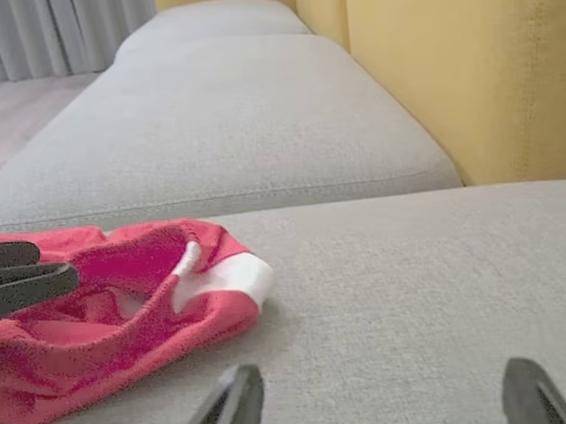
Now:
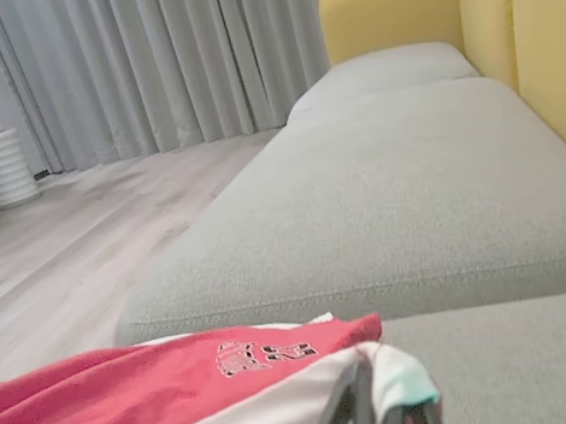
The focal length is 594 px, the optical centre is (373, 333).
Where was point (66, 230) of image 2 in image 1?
out of view
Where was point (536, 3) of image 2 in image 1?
out of view
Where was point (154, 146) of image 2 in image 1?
out of view
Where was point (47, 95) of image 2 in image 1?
out of view
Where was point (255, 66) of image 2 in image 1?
[70, 3]
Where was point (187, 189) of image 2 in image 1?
out of view
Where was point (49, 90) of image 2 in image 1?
out of view
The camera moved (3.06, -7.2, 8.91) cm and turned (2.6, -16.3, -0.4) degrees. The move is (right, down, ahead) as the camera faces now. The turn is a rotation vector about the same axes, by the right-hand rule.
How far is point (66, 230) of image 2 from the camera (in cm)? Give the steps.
In image 1: out of view, so can't triangulate
Depth by eye: about 241.5 cm
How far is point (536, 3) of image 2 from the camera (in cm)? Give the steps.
In image 1: out of view, so can't triangulate
Depth by eye: about 110.8 cm
